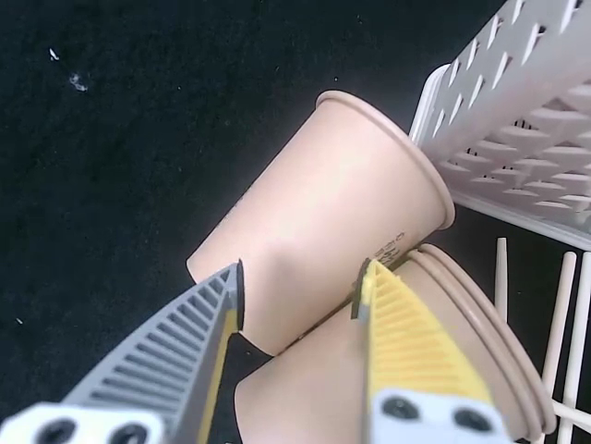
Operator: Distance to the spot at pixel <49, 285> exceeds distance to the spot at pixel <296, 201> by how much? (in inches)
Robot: About 1.7 inches
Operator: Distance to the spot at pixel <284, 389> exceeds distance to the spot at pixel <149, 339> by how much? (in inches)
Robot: About 2.0 inches
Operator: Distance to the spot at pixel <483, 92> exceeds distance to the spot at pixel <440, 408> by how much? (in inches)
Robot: About 3.1 inches
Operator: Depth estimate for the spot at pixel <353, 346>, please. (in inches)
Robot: About 5.5 inches
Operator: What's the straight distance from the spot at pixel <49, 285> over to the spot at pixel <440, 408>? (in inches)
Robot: About 7.1 inches
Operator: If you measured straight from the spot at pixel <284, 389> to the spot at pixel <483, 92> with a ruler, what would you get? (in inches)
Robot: About 5.0 inches
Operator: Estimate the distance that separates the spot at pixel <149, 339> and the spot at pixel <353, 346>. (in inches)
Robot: About 2.8 inches
